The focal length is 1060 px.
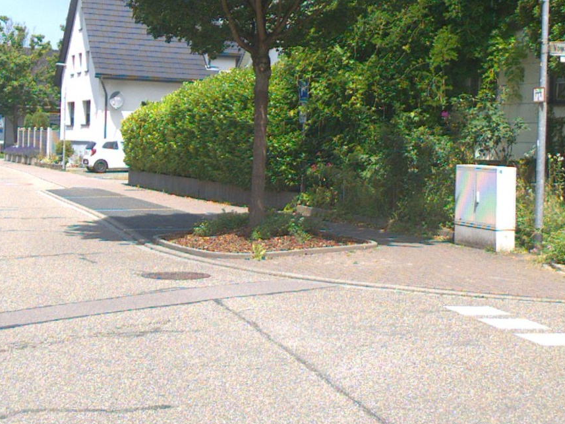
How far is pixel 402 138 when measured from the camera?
1896 centimetres

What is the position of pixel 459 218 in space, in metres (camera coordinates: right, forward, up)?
(2.67, 16.22, -0.10)

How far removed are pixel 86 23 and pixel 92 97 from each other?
4014 mm

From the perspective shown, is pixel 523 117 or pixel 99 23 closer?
pixel 523 117

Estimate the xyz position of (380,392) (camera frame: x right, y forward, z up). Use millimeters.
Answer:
(604, 6728, -1067)

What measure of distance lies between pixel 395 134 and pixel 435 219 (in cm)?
205

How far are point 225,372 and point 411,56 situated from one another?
14898 millimetres

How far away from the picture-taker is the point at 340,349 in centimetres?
806

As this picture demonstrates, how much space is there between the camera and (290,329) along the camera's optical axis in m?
8.91

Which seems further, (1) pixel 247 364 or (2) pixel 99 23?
(2) pixel 99 23

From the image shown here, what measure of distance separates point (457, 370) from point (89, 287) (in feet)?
16.2

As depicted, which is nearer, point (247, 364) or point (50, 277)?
point (247, 364)

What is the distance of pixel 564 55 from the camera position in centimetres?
1448

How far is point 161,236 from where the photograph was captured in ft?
52.6

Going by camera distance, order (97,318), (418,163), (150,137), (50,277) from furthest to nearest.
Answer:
(150,137)
(418,163)
(50,277)
(97,318)

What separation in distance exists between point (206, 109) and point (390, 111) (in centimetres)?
609

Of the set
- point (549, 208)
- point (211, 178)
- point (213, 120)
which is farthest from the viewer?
point (211, 178)

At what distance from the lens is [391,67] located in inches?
848

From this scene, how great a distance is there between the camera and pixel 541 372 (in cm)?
756

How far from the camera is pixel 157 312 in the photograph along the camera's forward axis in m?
9.57

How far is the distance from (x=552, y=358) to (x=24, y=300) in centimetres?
505

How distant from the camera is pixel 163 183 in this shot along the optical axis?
33499 mm

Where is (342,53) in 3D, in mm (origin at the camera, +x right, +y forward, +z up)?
(1232, 21732, 3089)
